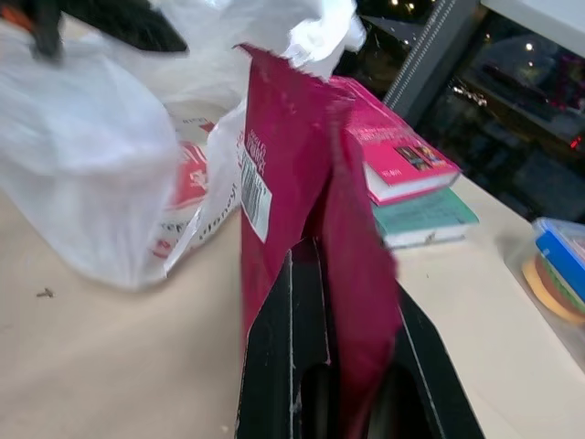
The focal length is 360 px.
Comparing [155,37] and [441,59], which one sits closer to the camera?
[155,37]

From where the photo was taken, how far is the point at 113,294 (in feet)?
0.784

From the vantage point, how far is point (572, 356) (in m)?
0.356

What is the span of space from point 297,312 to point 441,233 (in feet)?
1.306

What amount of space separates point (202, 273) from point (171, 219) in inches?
1.96

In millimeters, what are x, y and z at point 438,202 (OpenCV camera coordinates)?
(187, -21, 444)

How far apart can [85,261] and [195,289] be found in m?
0.077

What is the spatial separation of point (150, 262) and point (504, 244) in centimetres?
44.3

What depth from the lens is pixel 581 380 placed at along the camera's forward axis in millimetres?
339

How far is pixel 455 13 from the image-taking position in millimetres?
771

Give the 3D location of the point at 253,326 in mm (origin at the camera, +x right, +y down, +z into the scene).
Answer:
(-6, 19, 63)

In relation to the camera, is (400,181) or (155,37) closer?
(155,37)

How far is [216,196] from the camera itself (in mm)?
267

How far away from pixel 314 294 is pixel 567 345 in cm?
42.6

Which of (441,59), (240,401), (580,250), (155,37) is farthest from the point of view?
(441,59)

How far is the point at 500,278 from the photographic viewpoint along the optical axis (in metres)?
0.413

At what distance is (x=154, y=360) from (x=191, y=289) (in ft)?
0.184

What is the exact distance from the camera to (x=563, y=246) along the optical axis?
38.8 cm

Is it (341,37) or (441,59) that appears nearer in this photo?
(341,37)

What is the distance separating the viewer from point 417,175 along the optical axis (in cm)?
41.1

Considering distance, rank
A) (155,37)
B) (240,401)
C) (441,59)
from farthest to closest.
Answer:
(441,59) > (155,37) > (240,401)

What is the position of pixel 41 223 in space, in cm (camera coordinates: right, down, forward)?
(-17.2, 0.3, 25.0)

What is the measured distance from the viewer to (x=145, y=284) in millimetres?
250
